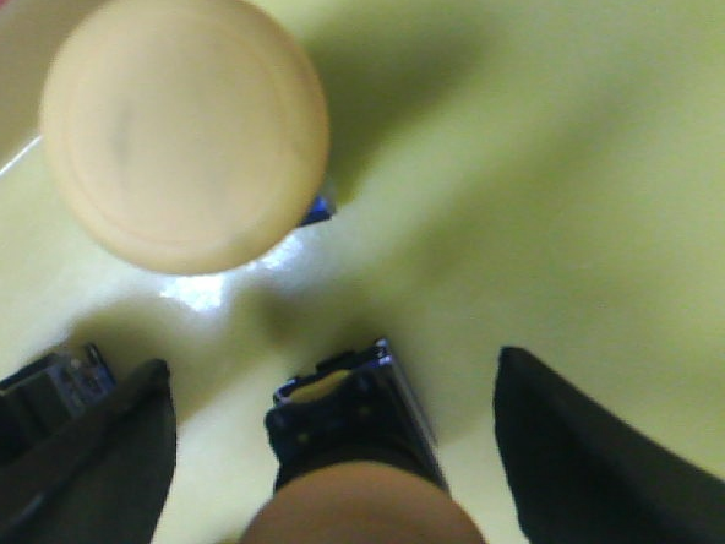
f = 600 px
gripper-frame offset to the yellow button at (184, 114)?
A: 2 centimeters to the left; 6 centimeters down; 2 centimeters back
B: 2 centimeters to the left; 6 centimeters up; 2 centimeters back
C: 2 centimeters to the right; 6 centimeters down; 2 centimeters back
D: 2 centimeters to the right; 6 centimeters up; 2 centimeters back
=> B: 2 centimeters to the left; 6 centimeters up; 2 centimeters back
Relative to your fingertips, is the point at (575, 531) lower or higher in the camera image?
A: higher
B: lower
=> B: lower
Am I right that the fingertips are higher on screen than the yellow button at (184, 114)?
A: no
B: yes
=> A: no
